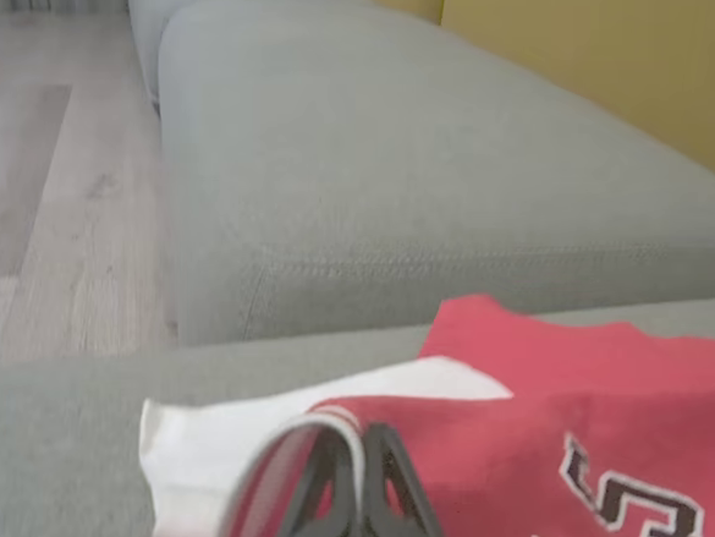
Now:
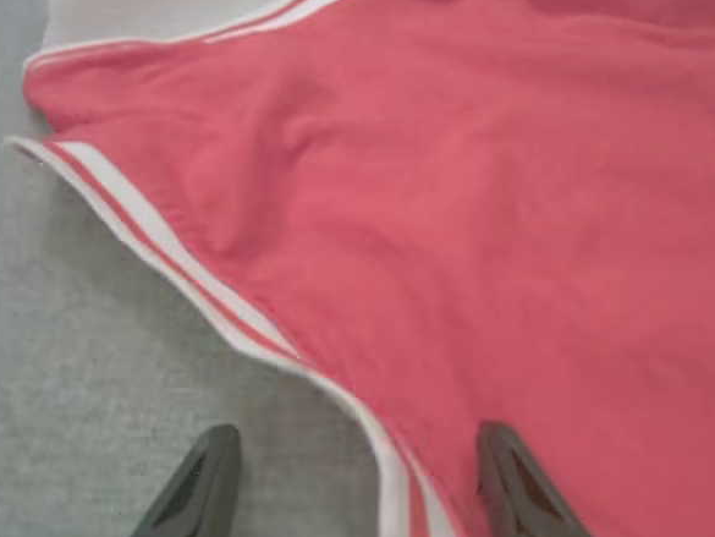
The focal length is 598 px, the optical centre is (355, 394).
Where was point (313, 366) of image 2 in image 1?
moved
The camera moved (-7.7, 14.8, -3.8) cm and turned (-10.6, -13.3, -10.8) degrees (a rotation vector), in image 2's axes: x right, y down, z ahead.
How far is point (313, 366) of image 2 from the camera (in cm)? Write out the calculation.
Same point in image 1: it moved, so can't triangulate
Depth by eye: about 10.7 cm
